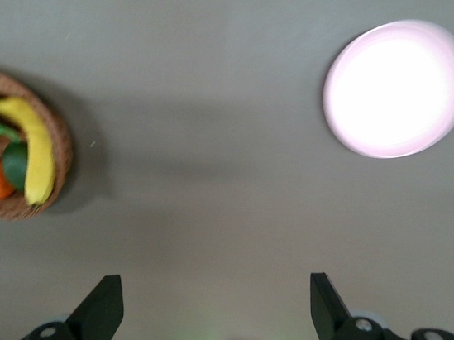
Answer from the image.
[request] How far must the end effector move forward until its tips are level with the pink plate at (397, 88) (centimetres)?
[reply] Around 33.5 centimetres to go.
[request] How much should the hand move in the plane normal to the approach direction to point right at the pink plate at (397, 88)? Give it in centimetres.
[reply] The sideways and vertical offset from the gripper's axis to the pink plate at (397, 88) is 25.6 centimetres to the right and 13.5 centimetres up.
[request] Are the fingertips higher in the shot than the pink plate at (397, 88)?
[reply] No.
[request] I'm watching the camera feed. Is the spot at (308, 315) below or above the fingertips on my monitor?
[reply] In the picture, the spot at (308, 315) is below the fingertips.
